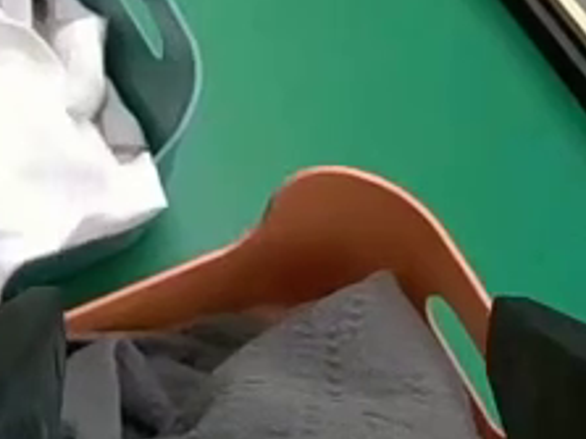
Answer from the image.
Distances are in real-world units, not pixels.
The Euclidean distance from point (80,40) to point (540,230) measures 26.6 centimeters.
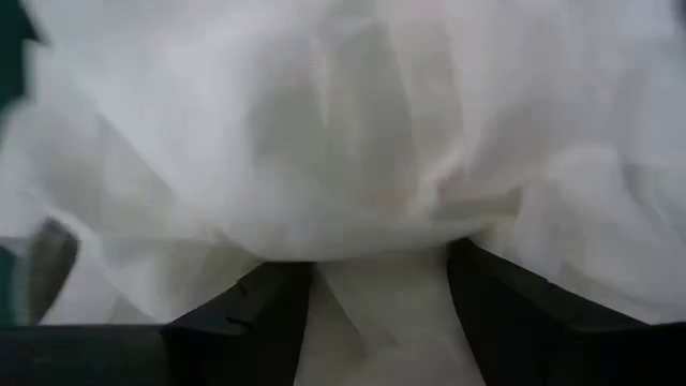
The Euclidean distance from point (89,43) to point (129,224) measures 5.3 centimeters.
